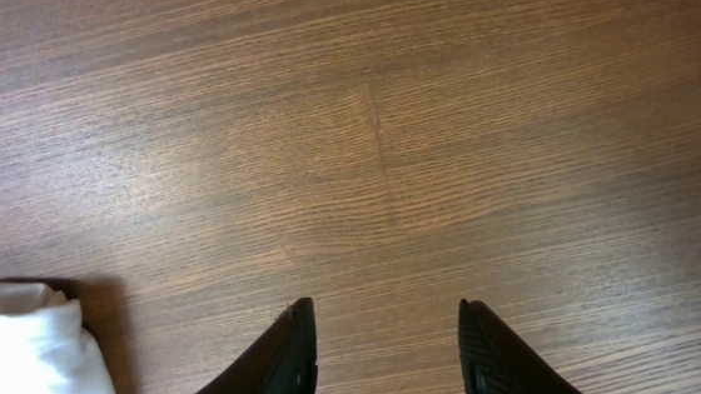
Q1. move needed by the fingertips to reach the white fabric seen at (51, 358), gripper frame
A1. left 0.224 metres, down 0.149 metres, forward 0.113 metres

